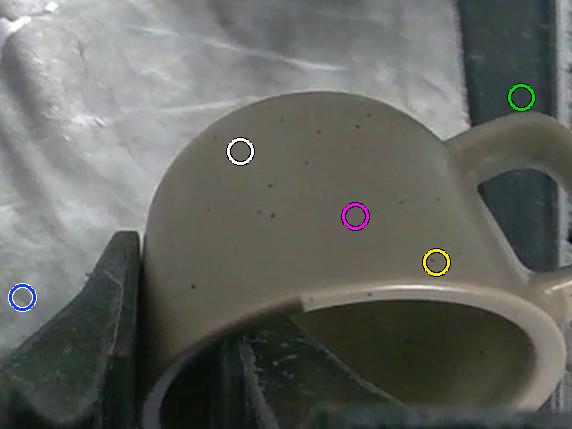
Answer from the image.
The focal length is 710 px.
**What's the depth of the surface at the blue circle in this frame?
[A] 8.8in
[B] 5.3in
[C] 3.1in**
[A]

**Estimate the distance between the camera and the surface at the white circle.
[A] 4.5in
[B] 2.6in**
[A]

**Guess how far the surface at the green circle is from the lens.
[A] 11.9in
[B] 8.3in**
[B]

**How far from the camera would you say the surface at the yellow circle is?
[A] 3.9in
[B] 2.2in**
[A]

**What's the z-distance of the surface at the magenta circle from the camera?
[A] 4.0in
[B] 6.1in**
[A]

